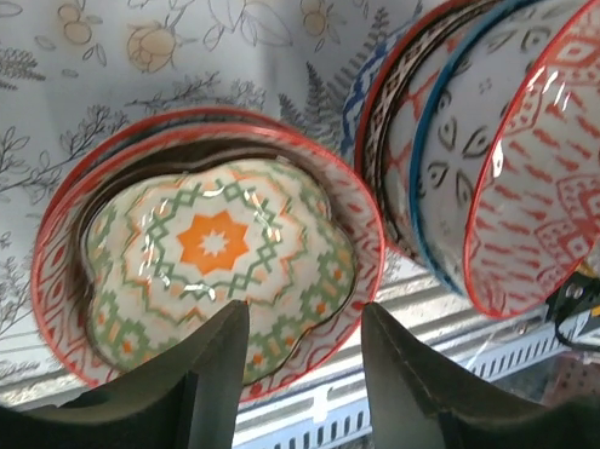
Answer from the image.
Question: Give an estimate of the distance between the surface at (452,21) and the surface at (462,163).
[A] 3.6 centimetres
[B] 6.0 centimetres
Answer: B

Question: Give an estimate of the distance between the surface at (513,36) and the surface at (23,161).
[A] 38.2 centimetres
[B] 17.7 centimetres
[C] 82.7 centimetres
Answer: B

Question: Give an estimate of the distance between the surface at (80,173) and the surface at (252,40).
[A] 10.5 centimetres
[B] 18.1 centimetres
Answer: A

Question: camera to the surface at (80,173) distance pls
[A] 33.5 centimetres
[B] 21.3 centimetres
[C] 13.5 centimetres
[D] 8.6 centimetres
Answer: C

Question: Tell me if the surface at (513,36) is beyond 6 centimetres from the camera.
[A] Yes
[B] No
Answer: A

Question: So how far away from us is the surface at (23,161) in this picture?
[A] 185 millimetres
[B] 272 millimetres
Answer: A

